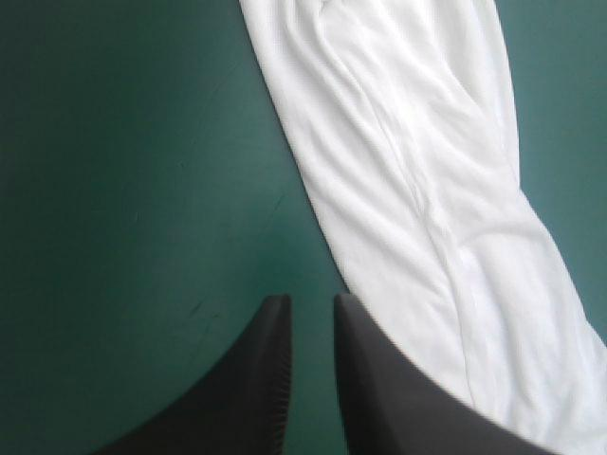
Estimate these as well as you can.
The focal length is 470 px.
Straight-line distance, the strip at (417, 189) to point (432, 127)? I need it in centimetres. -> 4.1 centimetres
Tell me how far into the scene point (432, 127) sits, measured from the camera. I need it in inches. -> 12.1 inches
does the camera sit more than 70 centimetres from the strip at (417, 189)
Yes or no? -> no
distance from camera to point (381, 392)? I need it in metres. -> 0.075 metres
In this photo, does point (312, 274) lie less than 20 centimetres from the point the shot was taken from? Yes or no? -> no
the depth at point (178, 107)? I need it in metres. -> 0.298 metres
